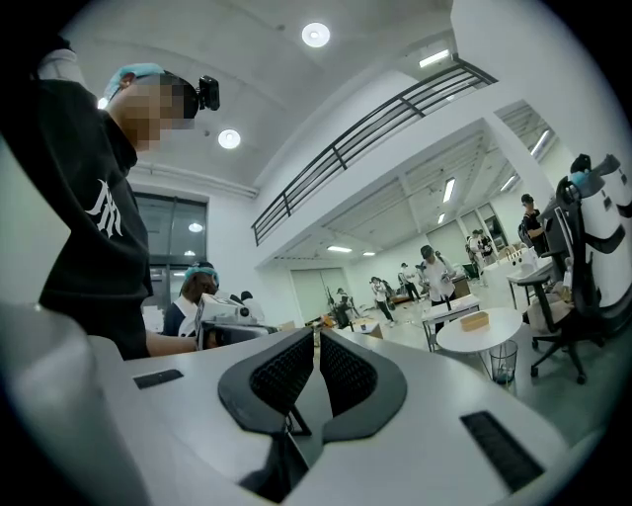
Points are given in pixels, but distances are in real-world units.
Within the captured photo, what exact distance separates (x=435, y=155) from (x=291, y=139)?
10.234 ft

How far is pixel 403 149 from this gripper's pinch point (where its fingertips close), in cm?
230.5

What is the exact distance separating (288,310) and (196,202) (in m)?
4.04

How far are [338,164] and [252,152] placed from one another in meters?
2.74

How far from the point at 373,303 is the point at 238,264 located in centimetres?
564.8

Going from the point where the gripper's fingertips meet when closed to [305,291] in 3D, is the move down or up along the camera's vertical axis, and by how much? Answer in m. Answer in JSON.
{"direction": "down", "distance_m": 1.148}

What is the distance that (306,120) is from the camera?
2705mm

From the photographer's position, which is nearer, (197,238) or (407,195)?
(407,195)

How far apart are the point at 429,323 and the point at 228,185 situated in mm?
5225

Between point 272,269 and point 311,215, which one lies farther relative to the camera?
point 272,269

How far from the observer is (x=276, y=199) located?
132.18 inches

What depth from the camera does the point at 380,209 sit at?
10.416ft

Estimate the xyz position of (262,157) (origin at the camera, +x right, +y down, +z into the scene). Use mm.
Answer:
(-1611, -2831, 3740)

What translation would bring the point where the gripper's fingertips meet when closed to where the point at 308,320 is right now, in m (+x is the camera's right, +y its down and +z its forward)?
(-0.283, 2.016, 4.385)

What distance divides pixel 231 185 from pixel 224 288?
2845 mm

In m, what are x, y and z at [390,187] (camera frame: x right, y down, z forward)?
(1.346, -1.258, 2.469)

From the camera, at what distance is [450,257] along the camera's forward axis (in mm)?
4994

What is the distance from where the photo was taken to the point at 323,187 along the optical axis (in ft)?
7.78

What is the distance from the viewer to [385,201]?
289.9 cm

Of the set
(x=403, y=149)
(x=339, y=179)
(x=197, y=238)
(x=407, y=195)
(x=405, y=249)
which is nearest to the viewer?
(x=403, y=149)

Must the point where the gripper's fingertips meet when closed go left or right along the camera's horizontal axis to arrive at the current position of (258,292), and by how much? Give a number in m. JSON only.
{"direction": "left", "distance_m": 1.500}

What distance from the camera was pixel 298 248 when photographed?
13.536 ft

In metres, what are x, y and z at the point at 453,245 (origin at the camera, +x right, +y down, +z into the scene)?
(5.655, -0.401, 4.947)

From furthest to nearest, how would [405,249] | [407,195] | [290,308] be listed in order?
1. [405,249]
2. [290,308]
3. [407,195]

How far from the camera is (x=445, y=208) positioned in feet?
13.35

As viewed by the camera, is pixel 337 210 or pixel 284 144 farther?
pixel 284 144

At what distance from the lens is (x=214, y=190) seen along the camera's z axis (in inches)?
141.14
